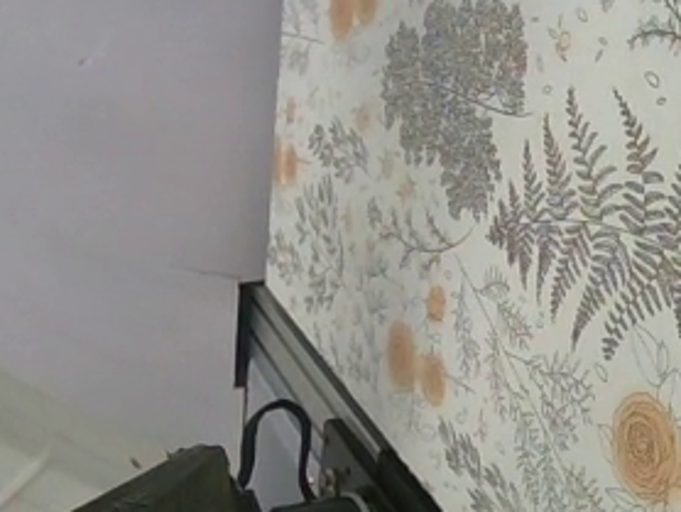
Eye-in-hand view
So which is further, pixel x=177, y=123 or pixel x=30, y=439? Return JSON.
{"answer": "pixel x=177, y=123"}
Pixel x=177, y=123 from pixel x=312, y=339, distance, in m? Return JSON.
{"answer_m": 0.197}
Straight-line distance, pixel x=280, y=385 to pixel x=69, y=35, in m? Return JSON.
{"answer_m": 0.286}
Would you say pixel x=69, y=35 lies more than 1.8 meters from where the camera is? Return JSON.
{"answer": false}
What distance separates pixel x=280, y=385 from the camera, in m? Return JSON.
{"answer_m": 0.755}
